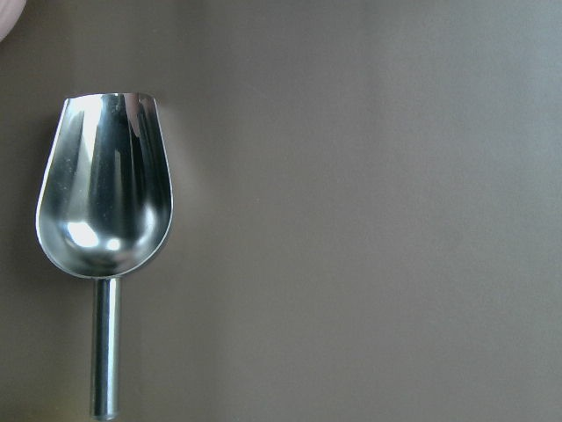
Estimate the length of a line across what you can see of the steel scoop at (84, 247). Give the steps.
Actual size ~ 7.6 cm
Opposite edges: (37, 237), (145, 262)
Apparent size = sqrt((145 - 37)**2 + (262 - 237)**2) = 111 px
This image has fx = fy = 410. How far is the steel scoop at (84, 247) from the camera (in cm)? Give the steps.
Distance from the camera = focal length * actual size / apparent size = 410 * 7.6 / 111 = 28.1 cm
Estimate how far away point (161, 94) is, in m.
0.328
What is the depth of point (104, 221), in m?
0.304
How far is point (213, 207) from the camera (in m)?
0.328
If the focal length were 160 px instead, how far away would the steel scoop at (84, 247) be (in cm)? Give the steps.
Distance from the camera = focal length * actual size / apparent size = 160 * 7.6 / 111 = 11.0 cm
